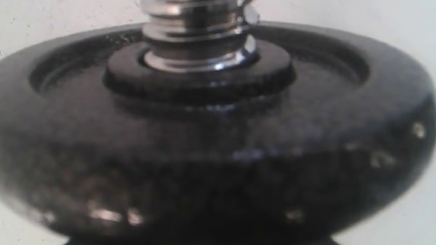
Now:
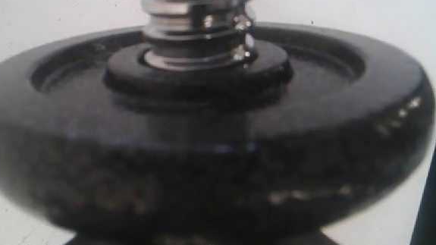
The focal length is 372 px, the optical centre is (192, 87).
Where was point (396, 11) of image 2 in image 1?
out of view
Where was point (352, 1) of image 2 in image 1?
out of view
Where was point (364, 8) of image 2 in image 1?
out of view
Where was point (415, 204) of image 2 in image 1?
out of view
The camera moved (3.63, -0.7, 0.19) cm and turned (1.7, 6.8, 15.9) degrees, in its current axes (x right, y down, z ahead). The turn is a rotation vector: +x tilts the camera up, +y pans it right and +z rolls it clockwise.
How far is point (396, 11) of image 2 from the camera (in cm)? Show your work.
In image 1: out of view, so can't triangulate
Estimated depth ≈ 25.4 cm
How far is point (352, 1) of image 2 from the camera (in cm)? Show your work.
In image 1: out of view, so can't triangulate
Estimated depth ≈ 24.1 cm
